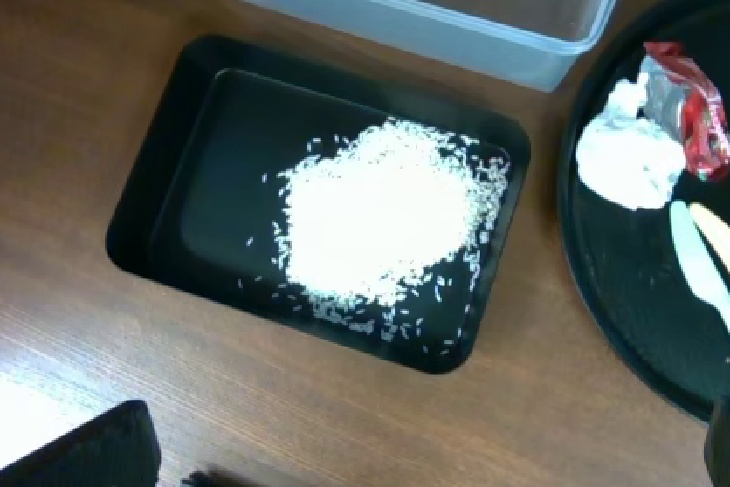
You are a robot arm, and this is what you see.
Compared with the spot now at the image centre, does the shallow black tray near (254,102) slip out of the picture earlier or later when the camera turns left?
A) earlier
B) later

B) later

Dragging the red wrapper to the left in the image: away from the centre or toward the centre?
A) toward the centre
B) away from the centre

A) toward the centre

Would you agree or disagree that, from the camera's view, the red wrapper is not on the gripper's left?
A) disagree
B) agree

B) agree

